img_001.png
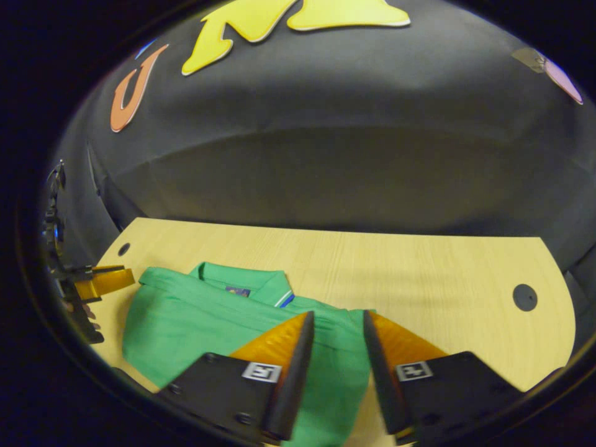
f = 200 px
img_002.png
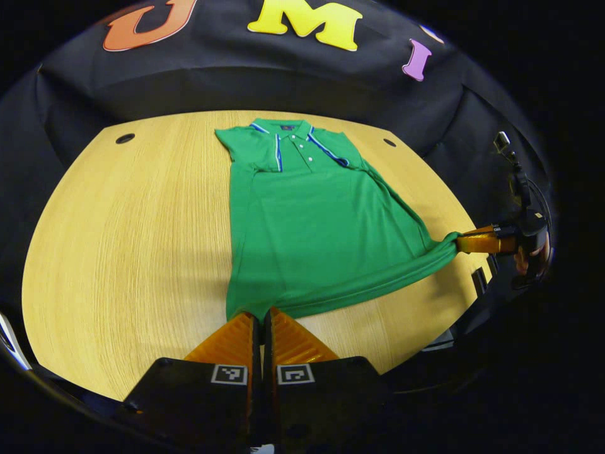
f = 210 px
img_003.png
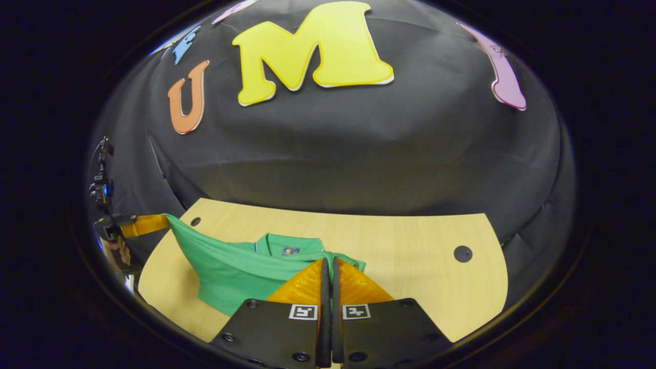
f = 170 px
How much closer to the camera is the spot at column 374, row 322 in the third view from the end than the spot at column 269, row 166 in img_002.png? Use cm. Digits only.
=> 21.8
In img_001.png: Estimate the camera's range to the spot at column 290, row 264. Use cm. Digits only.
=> 27.3
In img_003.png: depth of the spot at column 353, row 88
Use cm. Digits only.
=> 24.1
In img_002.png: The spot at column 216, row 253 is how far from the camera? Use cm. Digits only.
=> 21.5
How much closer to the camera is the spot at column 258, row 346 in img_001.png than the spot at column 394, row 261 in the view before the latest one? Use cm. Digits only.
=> 18.6
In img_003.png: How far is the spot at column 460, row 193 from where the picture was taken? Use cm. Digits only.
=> 32.4
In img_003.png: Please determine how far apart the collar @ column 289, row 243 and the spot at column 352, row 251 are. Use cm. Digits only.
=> 15.1
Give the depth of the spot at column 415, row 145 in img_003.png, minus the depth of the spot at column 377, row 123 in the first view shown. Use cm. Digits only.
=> 9.6
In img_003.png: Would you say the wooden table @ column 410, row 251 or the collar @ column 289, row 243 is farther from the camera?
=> collar
